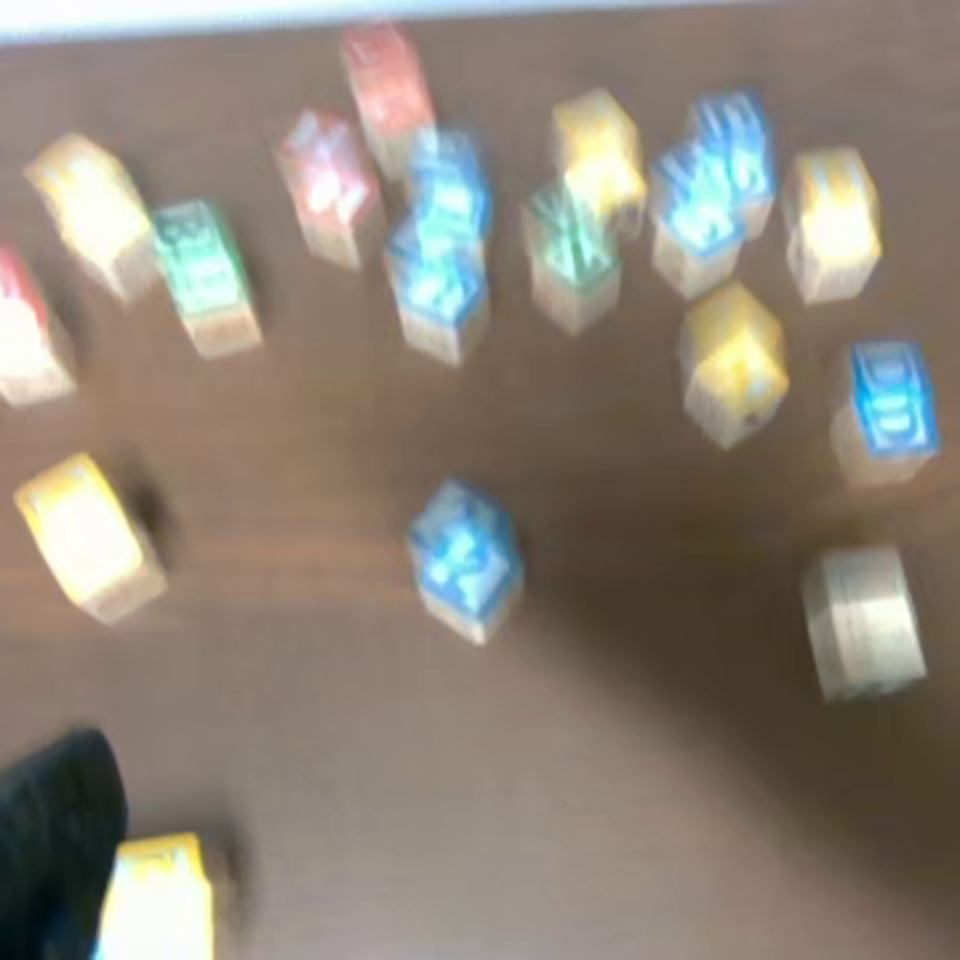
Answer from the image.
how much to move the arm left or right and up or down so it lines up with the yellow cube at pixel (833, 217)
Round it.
Right 13 centimeters; up 1 centimeter
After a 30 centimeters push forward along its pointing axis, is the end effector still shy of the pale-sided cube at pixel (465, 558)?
Nope
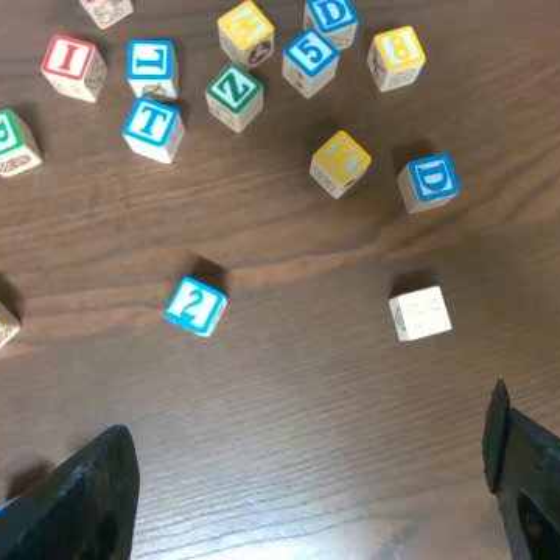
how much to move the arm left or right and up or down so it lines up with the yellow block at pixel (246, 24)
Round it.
Left 4 centimeters; up 9 centimeters
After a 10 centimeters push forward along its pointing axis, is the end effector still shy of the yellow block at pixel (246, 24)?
Yep
